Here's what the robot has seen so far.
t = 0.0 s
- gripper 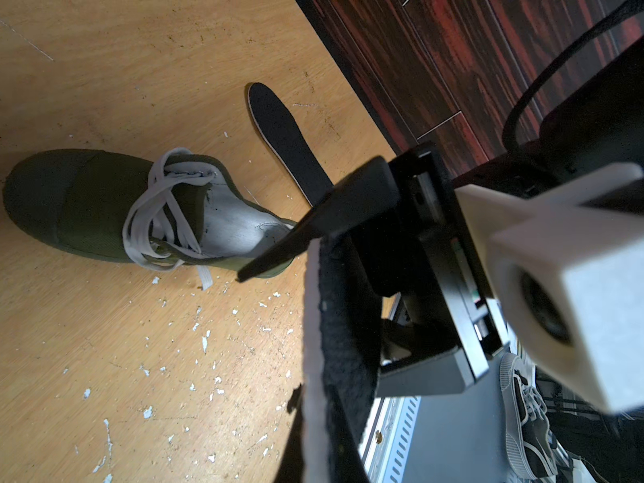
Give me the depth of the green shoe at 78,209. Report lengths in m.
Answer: 0.222
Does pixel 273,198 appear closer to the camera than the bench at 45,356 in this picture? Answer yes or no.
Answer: no
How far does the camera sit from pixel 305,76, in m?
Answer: 0.535
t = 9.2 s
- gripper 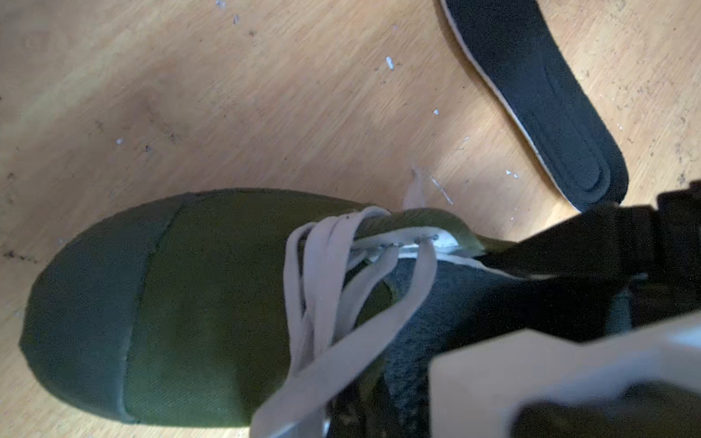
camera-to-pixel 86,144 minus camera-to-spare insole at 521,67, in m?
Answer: -0.072
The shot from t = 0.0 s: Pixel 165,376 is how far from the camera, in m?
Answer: 0.266
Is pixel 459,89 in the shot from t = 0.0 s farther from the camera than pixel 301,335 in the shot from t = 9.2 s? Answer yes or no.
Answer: yes
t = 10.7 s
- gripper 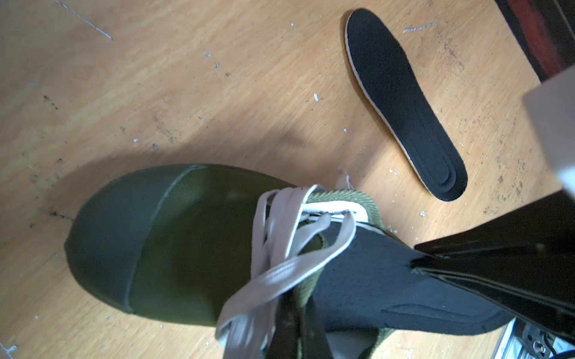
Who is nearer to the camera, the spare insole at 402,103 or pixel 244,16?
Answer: pixel 244,16
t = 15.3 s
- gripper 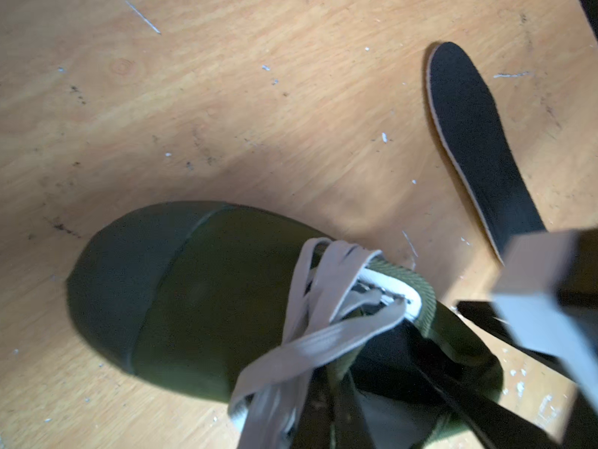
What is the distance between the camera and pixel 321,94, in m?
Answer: 0.203
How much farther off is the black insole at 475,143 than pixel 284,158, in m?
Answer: 0.039
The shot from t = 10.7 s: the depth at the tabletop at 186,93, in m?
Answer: 0.172
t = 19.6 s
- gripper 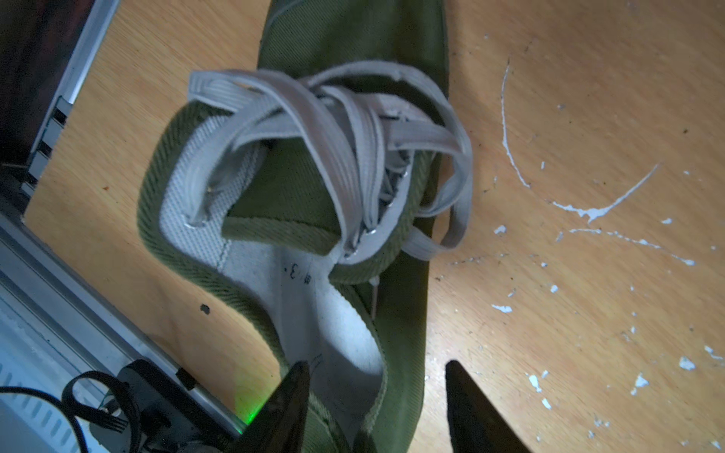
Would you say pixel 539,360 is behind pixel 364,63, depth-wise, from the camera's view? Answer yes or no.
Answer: yes
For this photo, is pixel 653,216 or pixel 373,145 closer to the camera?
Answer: pixel 373,145
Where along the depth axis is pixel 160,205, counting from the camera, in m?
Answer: 0.086
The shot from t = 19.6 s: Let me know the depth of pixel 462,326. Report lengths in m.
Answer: 0.163
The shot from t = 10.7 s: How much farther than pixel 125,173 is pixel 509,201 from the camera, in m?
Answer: 0.154
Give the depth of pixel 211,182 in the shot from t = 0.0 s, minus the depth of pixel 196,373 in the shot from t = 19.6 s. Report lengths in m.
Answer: 0.061
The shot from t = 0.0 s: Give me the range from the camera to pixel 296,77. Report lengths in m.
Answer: 0.517
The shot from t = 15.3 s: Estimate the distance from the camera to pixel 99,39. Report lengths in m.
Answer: 0.171
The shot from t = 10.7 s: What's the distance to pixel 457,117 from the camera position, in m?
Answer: 0.283
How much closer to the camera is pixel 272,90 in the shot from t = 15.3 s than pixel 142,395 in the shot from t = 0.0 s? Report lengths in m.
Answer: 0.057
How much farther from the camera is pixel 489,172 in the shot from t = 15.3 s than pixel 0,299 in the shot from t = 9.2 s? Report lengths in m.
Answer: 0.087
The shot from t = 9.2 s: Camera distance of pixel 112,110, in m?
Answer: 0.156
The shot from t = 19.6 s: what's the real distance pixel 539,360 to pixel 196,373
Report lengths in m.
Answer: 0.245
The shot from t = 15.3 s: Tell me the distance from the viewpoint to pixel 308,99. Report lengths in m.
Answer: 0.200
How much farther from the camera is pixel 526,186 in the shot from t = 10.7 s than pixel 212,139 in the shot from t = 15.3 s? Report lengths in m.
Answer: 0.144
